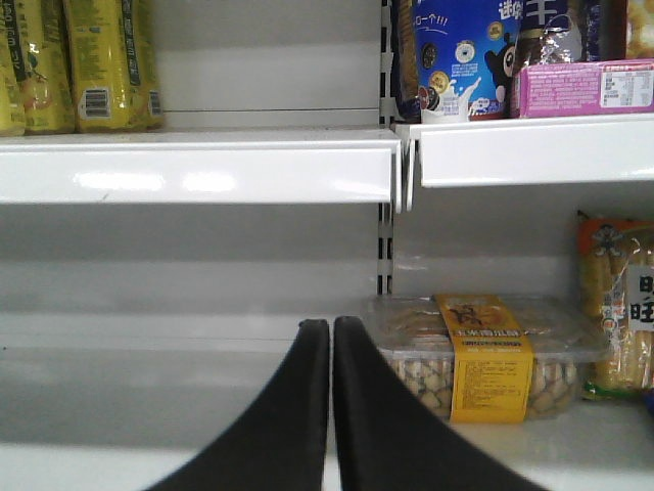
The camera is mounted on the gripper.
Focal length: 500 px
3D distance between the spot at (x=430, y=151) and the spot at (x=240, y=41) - 41.5 centimetres
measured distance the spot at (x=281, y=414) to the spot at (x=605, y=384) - 57.4 centimetres
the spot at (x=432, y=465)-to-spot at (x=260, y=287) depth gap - 59.9 centimetres
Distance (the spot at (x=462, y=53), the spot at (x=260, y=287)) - 40.1 centimetres
